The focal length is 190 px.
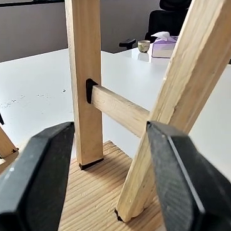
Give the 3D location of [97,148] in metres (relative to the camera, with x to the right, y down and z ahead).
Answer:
(-0.024, 0.044, 0.255)

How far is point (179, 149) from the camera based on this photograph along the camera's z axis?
2.70 inches

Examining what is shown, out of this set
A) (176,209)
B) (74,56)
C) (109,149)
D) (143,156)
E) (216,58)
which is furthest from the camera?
(109,149)

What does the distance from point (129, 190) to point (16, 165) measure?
0.433ft

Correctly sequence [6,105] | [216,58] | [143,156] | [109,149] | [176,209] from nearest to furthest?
[176,209]
[216,58]
[143,156]
[109,149]
[6,105]

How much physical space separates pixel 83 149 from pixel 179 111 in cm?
15.9

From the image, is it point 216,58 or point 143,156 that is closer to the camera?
point 216,58

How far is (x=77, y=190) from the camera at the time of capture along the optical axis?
22.5 cm

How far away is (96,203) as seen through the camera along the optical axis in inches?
8.22

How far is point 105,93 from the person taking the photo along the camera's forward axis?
19.5 cm

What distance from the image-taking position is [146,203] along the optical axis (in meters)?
0.194

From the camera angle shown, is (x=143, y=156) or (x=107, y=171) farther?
(x=107, y=171)

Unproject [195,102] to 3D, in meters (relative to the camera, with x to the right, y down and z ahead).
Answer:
(0.049, -0.008, 0.117)

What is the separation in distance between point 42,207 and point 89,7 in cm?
18.9

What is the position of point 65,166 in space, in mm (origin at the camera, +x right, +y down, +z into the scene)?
(-23, 23, 87)

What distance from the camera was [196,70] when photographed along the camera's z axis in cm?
10.3

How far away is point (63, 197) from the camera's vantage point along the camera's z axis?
84mm

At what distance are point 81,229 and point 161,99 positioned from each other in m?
0.151

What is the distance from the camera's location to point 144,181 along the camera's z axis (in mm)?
161

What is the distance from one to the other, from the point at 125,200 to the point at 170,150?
134 millimetres

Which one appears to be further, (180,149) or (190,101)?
(190,101)

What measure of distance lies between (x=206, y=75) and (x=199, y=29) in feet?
0.083

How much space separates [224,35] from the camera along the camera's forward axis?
95mm
